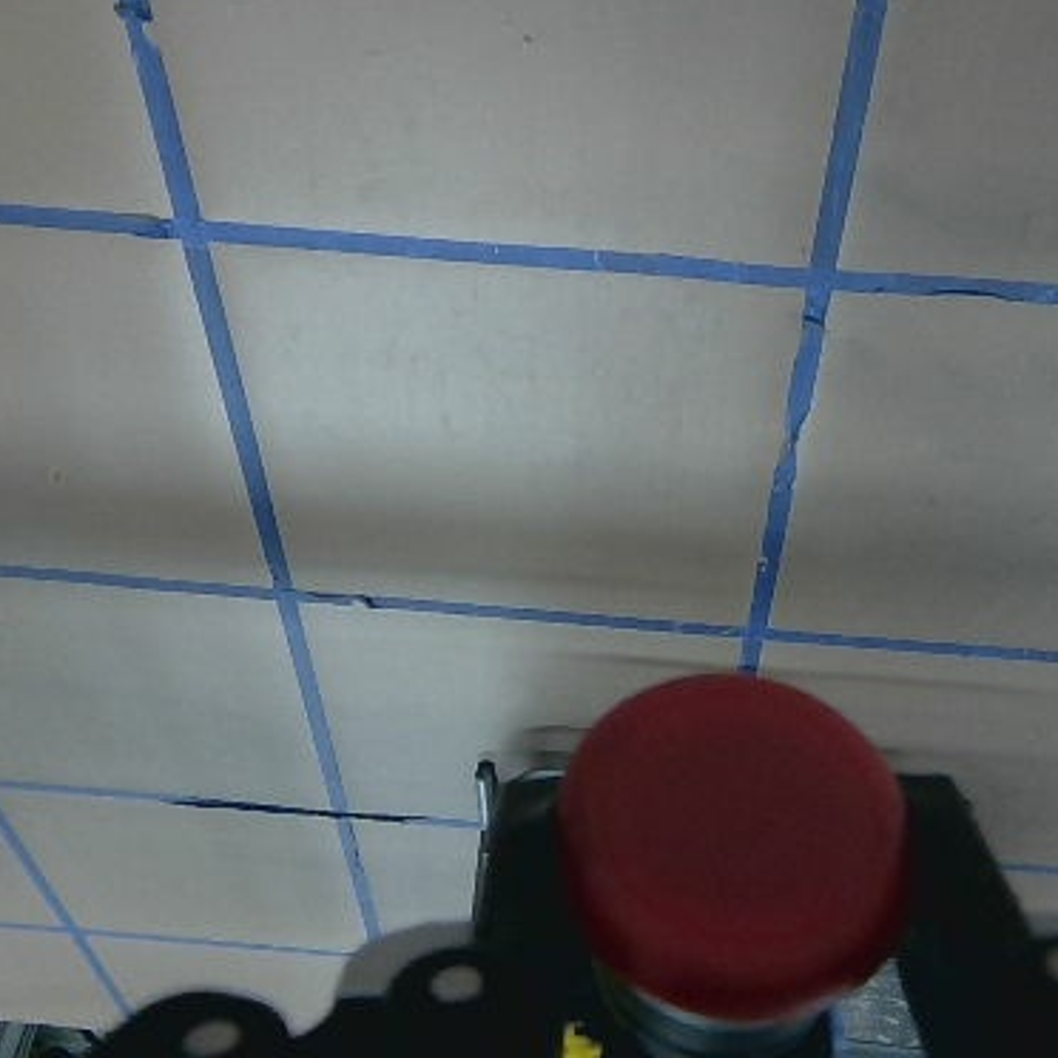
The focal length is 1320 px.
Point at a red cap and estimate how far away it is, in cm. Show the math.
Location: (732, 817)
Endpoints: (564, 848), (905, 848)
Size in the image = 905 - 564 = 341 px
Real size: about 3.5 cm
Depth = focal length * real size / size in the image = 1320 * 3.5 / 341 = 13.5 cm
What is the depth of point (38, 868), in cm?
93.8
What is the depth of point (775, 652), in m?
0.67
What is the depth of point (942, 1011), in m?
0.13
